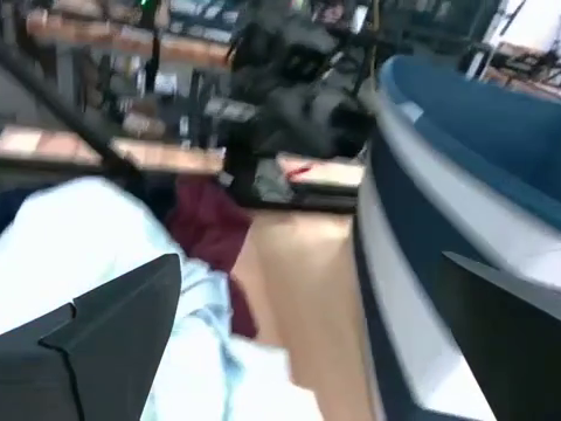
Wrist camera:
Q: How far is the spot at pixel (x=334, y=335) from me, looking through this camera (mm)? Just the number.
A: 417
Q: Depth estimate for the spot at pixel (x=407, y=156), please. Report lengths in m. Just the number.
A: 0.290
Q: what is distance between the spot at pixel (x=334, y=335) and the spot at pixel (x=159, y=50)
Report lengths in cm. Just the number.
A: 128.0
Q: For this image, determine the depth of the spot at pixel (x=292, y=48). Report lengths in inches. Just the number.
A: 13.8
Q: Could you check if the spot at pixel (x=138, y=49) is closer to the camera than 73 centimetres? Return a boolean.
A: false
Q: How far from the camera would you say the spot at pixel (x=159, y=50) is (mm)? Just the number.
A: 1359
